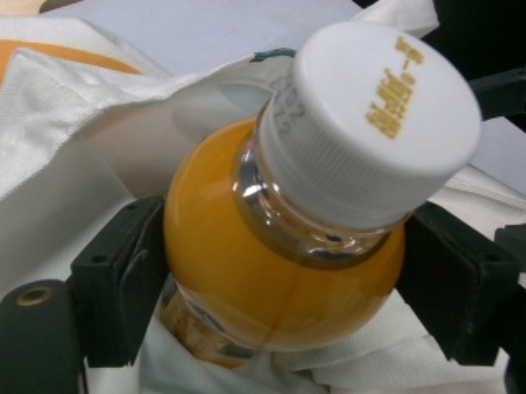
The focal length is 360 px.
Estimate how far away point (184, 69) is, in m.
0.275
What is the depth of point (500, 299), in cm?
6.8
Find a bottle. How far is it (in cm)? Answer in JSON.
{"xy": [299, 186], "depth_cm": 4.4}
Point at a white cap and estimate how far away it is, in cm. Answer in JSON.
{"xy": [370, 130], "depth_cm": 3.7}
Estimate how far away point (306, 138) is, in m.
0.039
